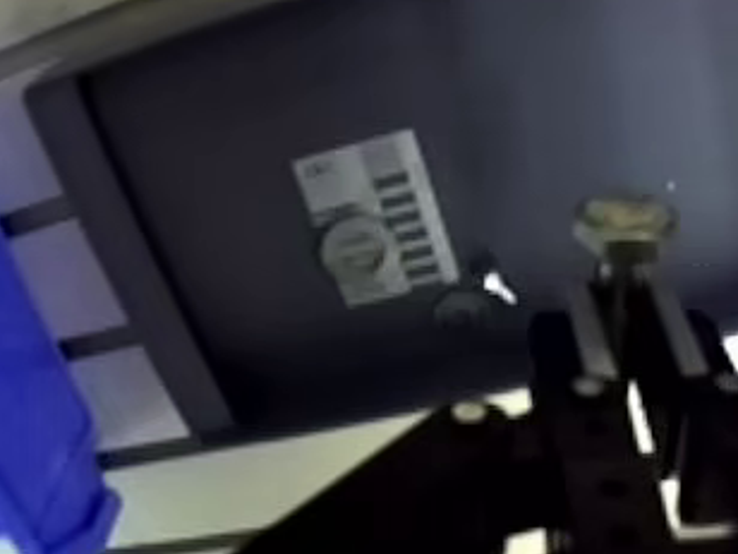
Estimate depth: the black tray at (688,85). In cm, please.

23.5 cm

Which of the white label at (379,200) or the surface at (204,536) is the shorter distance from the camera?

The white label at (379,200)

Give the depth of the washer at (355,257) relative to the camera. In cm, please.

27.1 cm

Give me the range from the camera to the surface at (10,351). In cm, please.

27.9 cm

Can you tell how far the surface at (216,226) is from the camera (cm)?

27.1 cm

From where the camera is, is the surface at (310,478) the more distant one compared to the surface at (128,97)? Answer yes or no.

Yes

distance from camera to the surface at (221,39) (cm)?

24.1 cm

